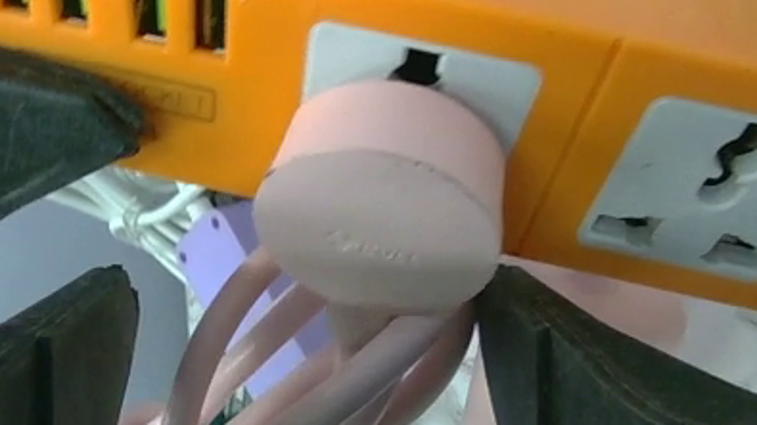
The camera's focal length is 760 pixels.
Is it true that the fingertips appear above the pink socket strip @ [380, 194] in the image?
No.
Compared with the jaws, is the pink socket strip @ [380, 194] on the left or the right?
The pink socket strip @ [380, 194]? right.
